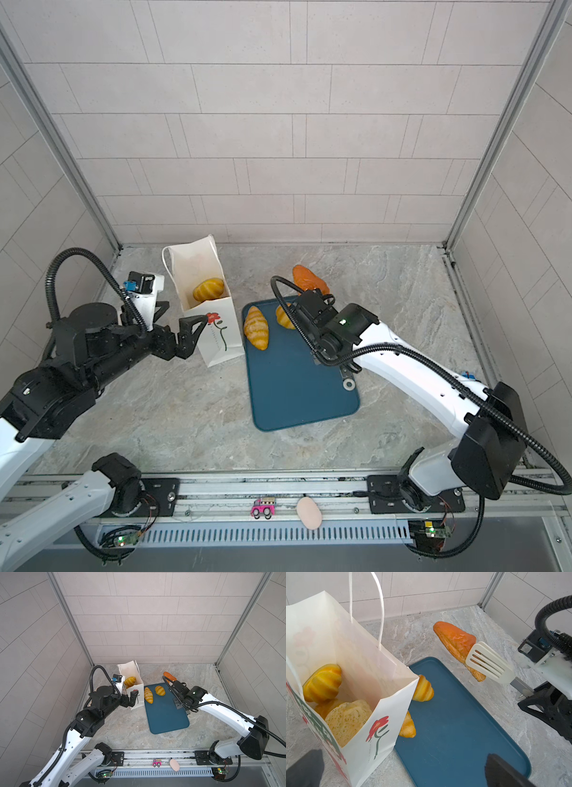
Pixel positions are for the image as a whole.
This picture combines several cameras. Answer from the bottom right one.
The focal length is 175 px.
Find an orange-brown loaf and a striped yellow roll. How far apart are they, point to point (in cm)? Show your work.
Orange-brown loaf: at (454, 639), depth ≈ 36.2 cm
Striped yellow roll: at (322, 683), depth ≈ 36.9 cm
Gap in the image plane ≈ 28.8 cm
Depth gap = 36.9 - 36.2 = 0.7 cm
Distance = √(gap in the image plane² + depth gap²) = √(28.8² + 0.7²) = 28.8 cm
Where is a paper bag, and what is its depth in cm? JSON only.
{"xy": [393, 708], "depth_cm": 21.8}
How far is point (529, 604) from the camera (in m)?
0.733
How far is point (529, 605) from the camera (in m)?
0.734
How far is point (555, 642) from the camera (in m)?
0.216
